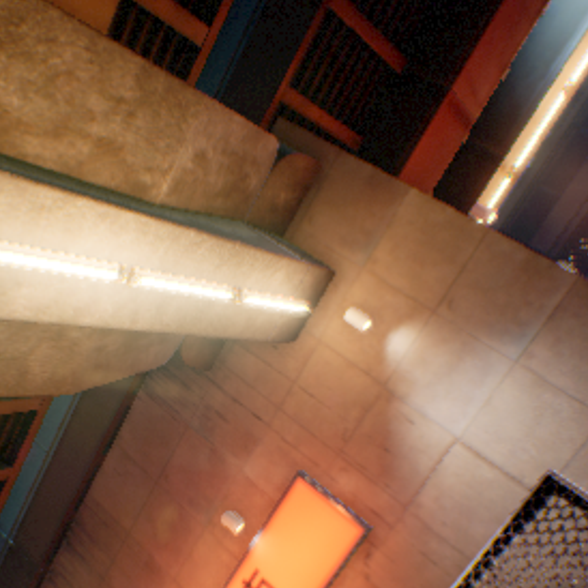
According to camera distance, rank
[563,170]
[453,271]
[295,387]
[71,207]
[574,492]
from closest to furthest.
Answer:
[574,492]
[71,207]
[453,271]
[295,387]
[563,170]

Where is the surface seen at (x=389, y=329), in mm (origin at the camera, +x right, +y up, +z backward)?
(1579, -701, -12223)

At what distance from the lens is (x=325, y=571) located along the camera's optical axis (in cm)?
1198

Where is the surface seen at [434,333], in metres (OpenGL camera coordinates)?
(2.26, -0.76, -11.87)

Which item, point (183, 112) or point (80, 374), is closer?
point (183, 112)

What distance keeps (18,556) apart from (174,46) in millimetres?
12457

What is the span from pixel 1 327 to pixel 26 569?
35.4ft

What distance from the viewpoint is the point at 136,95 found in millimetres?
7933

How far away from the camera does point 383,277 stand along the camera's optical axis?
12.4 meters

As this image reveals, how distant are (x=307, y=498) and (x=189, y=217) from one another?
5724 mm

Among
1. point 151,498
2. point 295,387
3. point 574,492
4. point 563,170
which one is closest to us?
point 574,492

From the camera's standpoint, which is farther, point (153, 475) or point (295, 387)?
point (153, 475)

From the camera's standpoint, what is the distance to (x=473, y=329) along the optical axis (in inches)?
457

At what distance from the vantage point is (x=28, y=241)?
6.83m

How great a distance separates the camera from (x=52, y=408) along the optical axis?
51.8ft

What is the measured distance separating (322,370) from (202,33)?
5867 mm

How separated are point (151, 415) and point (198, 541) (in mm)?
2893

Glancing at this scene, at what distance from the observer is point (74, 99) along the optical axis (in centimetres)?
728

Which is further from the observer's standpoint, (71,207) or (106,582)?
(106,582)

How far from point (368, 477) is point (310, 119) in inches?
290

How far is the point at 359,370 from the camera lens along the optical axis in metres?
12.4

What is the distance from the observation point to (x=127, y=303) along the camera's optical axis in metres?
8.54

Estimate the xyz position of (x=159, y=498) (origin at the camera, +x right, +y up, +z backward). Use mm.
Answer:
(-2887, -4426, -14037)
